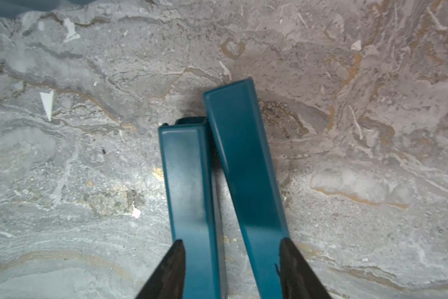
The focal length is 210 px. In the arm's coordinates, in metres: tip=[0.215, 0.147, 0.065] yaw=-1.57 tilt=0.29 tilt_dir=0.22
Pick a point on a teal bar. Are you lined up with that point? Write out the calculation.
Teal bar: pixel (231, 102)
Where the gripper would land: (238, 218)
Offset right in the image ≈ -0.004 m
Offset up in the image ≈ 0.062 m
Image right, in the arm's axes = (cos(yaw), sin(yaw)) = (cos(-1.57), sin(-1.57)) = (0.001, -1.000)
Image up, in the arm's axes = (-sin(yaw), cos(yaw)) = (1.000, 0.001)
Move = offset right * image right + offset up * image up = -0.004 * (0.001, -1.000) + 0.062 * (1.000, 0.001) = (0.062, 0.004) m
Target = tip + move = (0.215, 0.147) + (0.062, 0.004) = (0.277, 0.151) m
Length of the move = sqrt(0.062^2 + 0.004^2) = 0.062 m
Lined up (within 0.02 m)? 0.062 >= 0.02, so no
